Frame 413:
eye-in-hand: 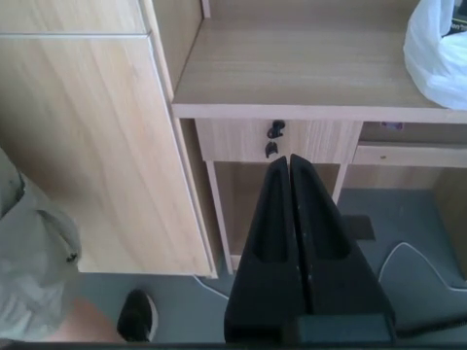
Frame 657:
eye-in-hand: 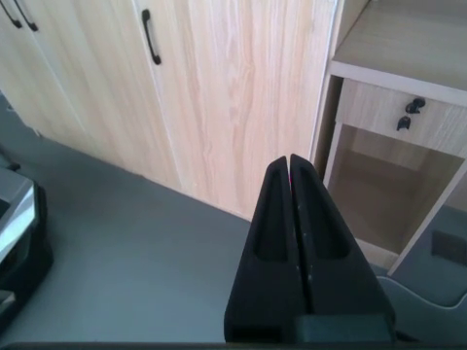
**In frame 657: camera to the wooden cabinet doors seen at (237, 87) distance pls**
30.9in

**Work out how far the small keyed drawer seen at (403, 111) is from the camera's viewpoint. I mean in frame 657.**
25.3in

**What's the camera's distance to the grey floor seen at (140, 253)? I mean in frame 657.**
45.4in

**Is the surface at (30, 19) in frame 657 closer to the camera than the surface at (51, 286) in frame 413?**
No

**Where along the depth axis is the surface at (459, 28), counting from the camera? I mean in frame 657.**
27.8in

